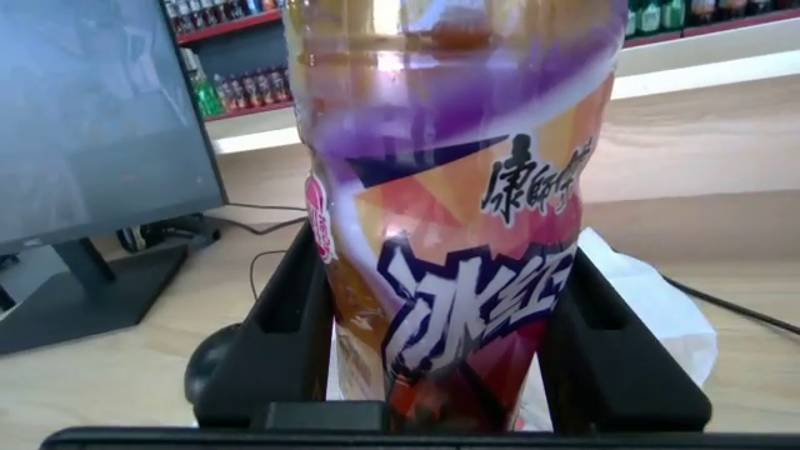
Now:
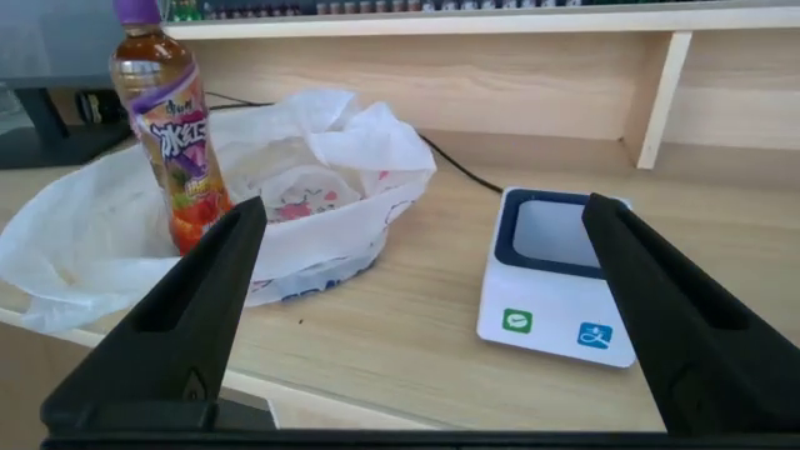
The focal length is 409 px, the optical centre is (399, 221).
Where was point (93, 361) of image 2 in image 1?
on the gripper
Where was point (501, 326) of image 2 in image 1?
out of view
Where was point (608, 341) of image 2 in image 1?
out of view
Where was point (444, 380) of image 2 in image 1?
out of view
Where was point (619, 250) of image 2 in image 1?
on the gripper
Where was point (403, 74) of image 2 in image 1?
hidden
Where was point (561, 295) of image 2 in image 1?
out of view
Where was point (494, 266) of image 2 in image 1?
out of view
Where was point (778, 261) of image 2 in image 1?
out of view
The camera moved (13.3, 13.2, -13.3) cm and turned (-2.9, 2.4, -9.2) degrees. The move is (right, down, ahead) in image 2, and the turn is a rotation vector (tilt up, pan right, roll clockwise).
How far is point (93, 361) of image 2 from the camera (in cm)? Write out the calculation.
Same point in image 1: it moves with the camera, so can't triangulate
Estimated depth ≈ 6.7 cm
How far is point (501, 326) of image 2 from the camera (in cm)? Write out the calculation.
Same point in image 1: out of view, so can't triangulate
Estimated depth ≈ 25.9 cm
